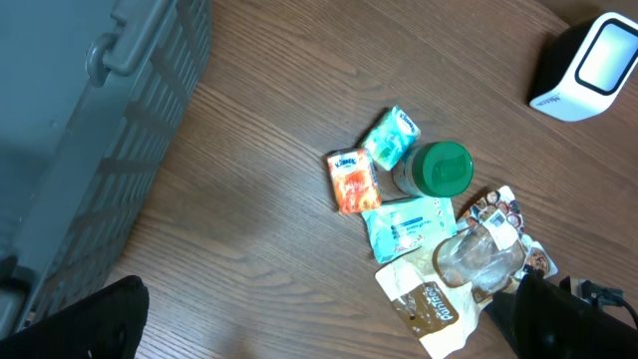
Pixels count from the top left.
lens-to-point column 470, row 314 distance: 18.3 in
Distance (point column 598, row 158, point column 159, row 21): 25.3 in
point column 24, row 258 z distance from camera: 6.2 in
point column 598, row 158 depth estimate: 20.5 in
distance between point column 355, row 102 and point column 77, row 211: 13.4 in
